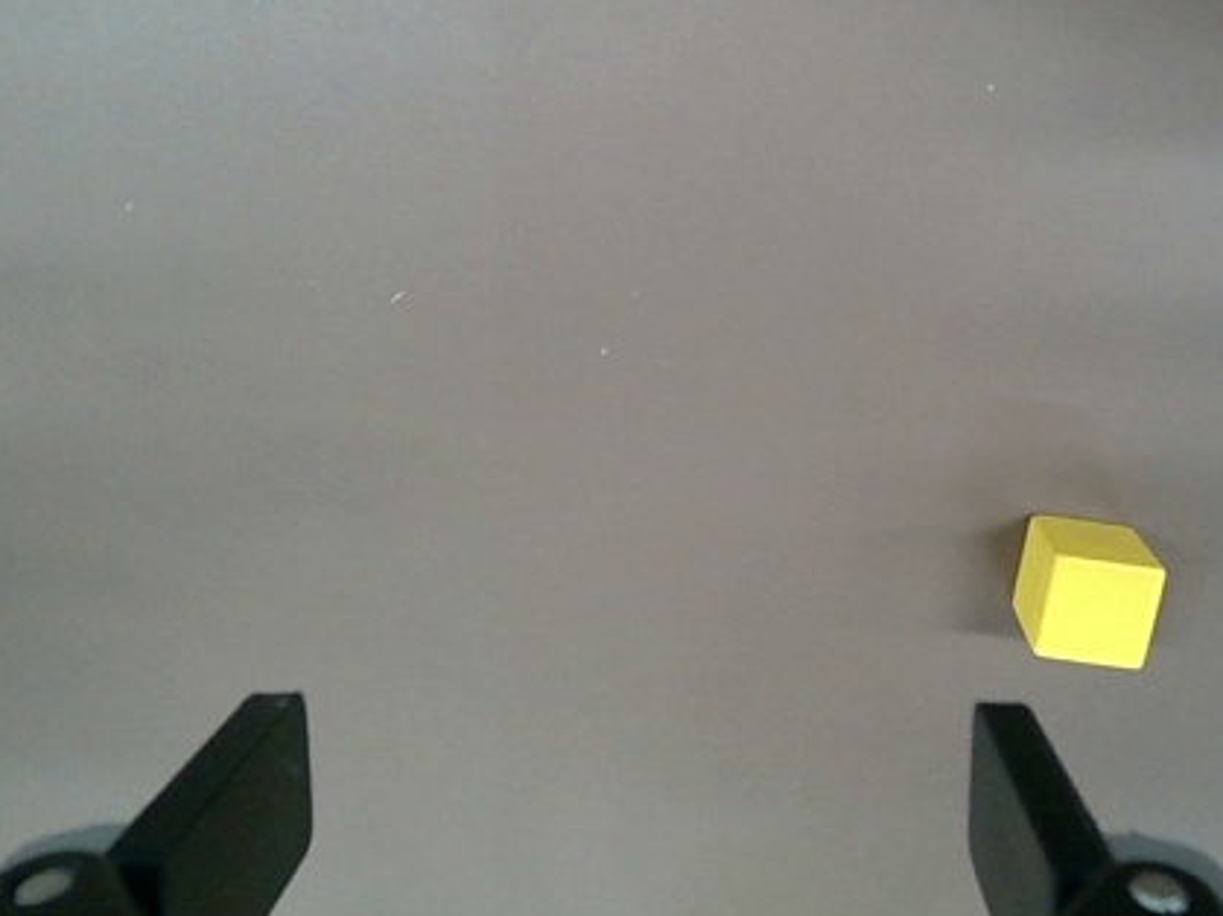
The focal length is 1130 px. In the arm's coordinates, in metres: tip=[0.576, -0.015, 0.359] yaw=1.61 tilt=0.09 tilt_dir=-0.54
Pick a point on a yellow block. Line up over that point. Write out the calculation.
Yellow block: at (1090, 579)
Going straight down, the gripper lands at: (731, 301)
Offset right in the picture ~ 0.157 m
Offset up in the picture ~ -0.116 m
Picture right, in the arm's axes = (cos(yaw), sin(yaw)) = (cos(1.61), sin(1.61)) = (-0.039, 0.999)
Picture up, in the arm's axes = (-sin(yaw), cos(yaw)) = (-0.999, -0.039)
Move = offset right * picture right + offset up * picture up = 0.157 * (-0.039, 0.999) + (-0.116) * (-0.999, -0.039) = (0.110, 0.161) m
Target = tip + move = (0.576, -0.015) + (0.110, 0.161) = (0.686, 0.146) m
Length of the move = sqrt(0.110**2 + 0.161**2) = 0.195 m
Lined up before the move (within 0.02 m)? 0.195 >= 0.02, so no
